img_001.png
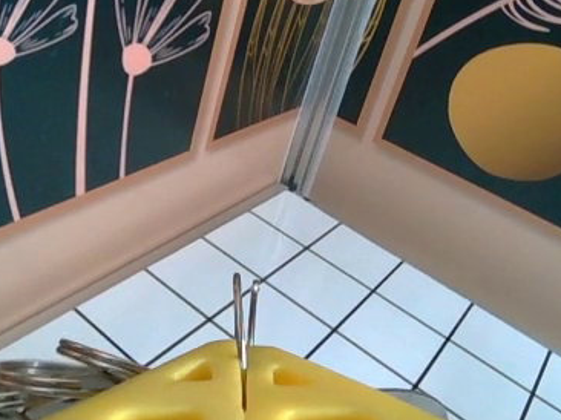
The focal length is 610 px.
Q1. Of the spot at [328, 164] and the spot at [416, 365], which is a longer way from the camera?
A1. spot at [328, 164]

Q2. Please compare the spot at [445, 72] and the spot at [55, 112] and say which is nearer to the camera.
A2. spot at [55, 112]

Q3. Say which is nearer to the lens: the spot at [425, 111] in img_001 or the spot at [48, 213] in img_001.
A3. spot at [48, 213] in img_001

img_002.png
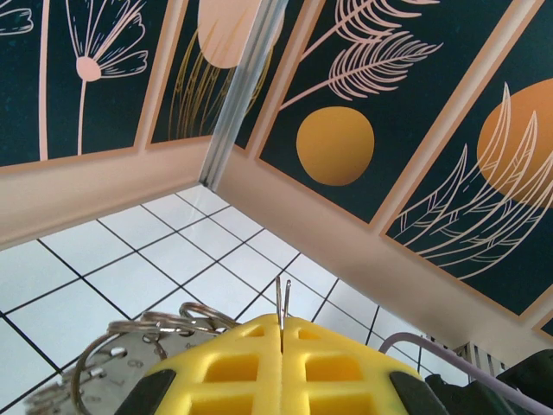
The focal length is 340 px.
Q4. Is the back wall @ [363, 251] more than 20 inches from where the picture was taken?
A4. Yes.

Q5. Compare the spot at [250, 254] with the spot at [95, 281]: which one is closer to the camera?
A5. spot at [95, 281]

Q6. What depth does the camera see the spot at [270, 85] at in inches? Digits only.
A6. 31.0

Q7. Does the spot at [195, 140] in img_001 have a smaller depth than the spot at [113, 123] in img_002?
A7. No.

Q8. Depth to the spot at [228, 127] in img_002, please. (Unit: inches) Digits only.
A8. 33.0

